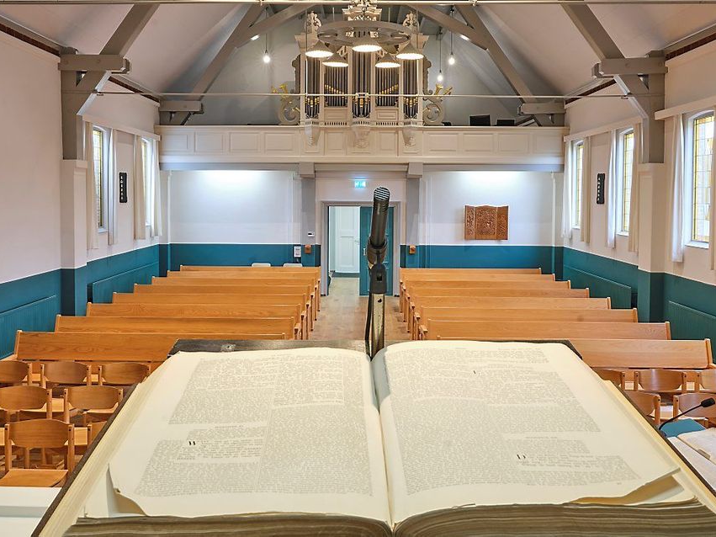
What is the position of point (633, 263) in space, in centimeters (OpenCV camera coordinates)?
(430, -9, 1203)

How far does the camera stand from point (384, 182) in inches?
649

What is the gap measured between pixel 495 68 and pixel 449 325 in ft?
33.4

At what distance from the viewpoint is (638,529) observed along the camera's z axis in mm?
1364

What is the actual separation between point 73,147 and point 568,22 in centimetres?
763

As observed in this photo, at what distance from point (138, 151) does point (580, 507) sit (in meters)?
13.5

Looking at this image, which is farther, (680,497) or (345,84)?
(345,84)

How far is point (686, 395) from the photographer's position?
4.98 metres

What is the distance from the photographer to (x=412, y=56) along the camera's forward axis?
9.43 m

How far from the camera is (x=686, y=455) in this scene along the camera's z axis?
2.48 metres

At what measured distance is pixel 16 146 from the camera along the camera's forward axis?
30.5 feet

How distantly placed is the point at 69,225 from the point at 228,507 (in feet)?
33.2

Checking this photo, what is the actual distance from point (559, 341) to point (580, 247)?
42.1ft

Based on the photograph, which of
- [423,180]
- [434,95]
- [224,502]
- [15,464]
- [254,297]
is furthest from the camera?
[423,180]

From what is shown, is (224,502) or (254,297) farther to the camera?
(254,297)

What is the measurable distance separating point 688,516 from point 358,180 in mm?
15427

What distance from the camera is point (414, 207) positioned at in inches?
654

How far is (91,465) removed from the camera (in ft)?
5.13

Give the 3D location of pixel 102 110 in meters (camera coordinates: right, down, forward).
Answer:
(-4.03, -2.49, 12.13)

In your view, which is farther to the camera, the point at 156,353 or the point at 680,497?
the point at 156,353

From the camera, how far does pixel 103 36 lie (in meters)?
11.3

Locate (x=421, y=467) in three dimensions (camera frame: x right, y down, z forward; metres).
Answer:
(0.13, 0.40, 1.55)

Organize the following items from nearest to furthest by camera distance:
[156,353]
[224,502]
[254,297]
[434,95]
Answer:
[224,502], [156,353], [254,297], [434,95]
